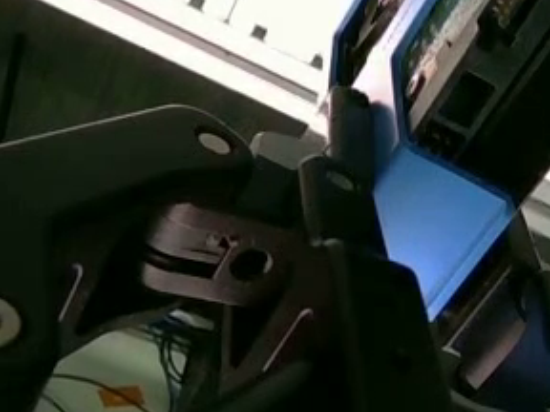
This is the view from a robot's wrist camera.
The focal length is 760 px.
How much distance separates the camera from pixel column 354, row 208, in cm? Approximately 11.1cm.
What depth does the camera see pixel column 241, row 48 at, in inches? Approximately 18.4in.
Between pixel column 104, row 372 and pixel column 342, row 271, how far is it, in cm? Approximately 151.7cm.
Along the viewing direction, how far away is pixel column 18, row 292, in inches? Approximately 3.0in.
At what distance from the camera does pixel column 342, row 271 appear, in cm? Approximately 9.3cm.
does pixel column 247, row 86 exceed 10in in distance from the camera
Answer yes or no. Yes.
